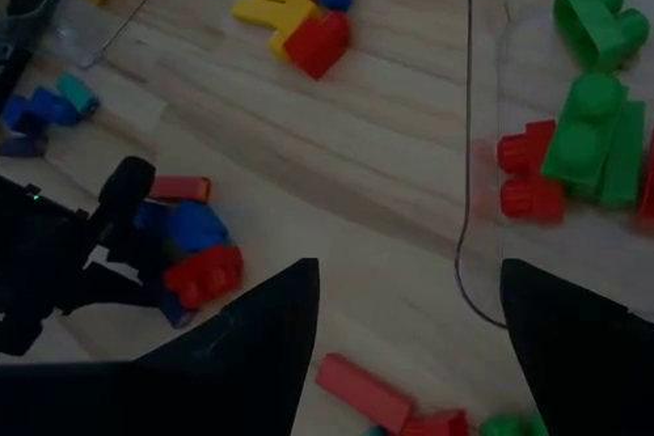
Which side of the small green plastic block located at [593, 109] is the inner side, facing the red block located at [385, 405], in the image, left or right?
Left
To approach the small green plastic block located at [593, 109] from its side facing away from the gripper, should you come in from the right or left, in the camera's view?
Right
